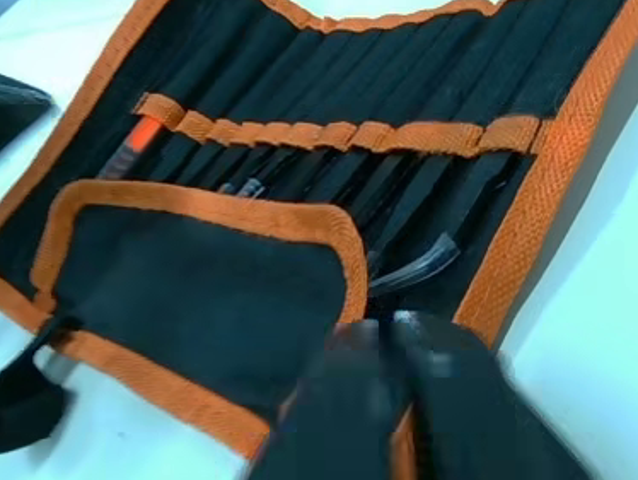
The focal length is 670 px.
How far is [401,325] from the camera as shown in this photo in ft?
0.312

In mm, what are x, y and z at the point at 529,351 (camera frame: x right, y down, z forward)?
(43, 22, 134)

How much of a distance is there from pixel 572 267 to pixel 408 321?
0.207ft

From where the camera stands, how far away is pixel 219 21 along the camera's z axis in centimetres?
27.8

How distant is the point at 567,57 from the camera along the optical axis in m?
0.175

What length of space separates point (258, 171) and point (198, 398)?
81 millimetres

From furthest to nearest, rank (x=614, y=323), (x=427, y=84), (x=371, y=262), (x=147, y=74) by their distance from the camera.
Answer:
(x=147, y=74), (x=427, y=84), (x=371, y=262), (x=614, y=323)

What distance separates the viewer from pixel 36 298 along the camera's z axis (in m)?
0.236

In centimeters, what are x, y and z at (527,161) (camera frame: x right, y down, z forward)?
(4.9, -1.8, 15.9)

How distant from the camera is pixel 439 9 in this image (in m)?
0.234

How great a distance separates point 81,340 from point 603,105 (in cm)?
16.3

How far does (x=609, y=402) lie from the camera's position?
0.387ft

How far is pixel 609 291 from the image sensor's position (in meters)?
0.134

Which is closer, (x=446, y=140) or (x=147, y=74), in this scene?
(x=446, y=140)

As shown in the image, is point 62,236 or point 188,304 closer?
point 188,304

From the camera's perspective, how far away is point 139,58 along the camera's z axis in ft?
0.906

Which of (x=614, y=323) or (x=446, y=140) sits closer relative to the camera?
(x=614, y=323)

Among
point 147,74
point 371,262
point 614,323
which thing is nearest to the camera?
point 614,323

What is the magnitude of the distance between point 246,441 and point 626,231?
9.6 centimetres

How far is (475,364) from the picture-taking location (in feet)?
0.254

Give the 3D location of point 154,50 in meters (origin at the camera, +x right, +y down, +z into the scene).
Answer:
(-0.066, -0.076, 0.278)

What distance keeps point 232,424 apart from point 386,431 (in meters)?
0.100

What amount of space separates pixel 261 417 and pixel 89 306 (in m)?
0.089
